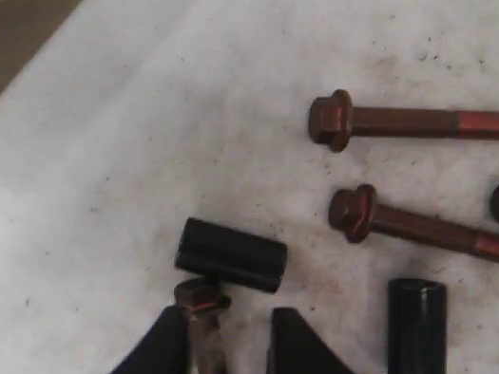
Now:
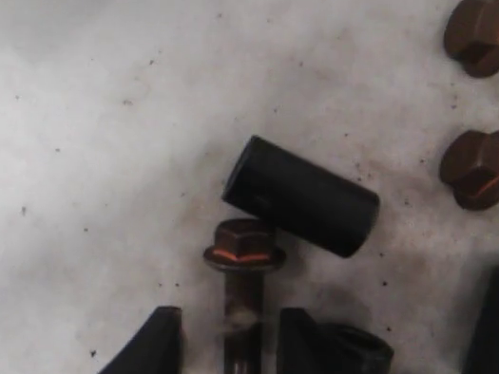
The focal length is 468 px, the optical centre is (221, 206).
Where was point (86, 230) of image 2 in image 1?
[77, 309]
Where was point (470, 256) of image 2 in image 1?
[368, 277]
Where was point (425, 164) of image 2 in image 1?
[318, 216]
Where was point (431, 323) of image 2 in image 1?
[352, 333]
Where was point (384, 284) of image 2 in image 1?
[312, 309]
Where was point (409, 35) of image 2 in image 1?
[286, 129]
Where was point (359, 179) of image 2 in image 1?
[274, 235]
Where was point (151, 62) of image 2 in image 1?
[107, 178]
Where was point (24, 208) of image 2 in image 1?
[27, 301]
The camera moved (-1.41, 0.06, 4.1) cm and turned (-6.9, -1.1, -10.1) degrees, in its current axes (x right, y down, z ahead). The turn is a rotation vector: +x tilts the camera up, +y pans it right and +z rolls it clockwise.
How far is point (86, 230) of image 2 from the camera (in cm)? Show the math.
Match in image 1: (77, 309)
Lens distortion: small
With the camera's turn undone = (77, 309) rotated by (6.9, 1.1, 10.1) degrees = (78, 226)
Parallax in x = 78 − 86 = -8 px, too small to triangulate
Depth by eye ≈ 12.4 cm
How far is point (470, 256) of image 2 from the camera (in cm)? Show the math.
Match in image 1: (368, 277)
Lens distortion: small
With the camera's turn undone = (368, 277) rotated by (6.9, 1.1, 10.1) degrees = (366, 246)
Parallax in x = 366 − 470 = -104 px
Pixels from centre = 366 − 221 = 145 px
Depth = (focal length × move right − pixels from centre × move ahead) ÷ parallax = (468 × (-1.41) − 145 × 4.1) ÷ (-104) = (-659.88 − 594.5) ÷ (-104) = -1254.38 ÷ (-104) = 12.1 cm
